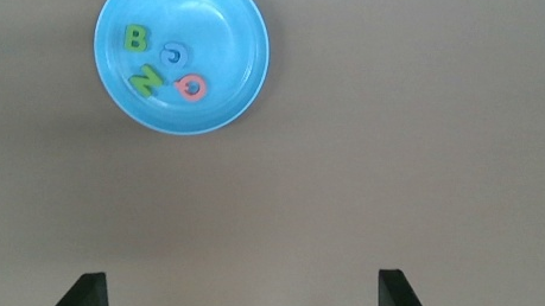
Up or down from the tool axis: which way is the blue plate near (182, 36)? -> up
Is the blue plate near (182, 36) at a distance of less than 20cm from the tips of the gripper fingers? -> nope
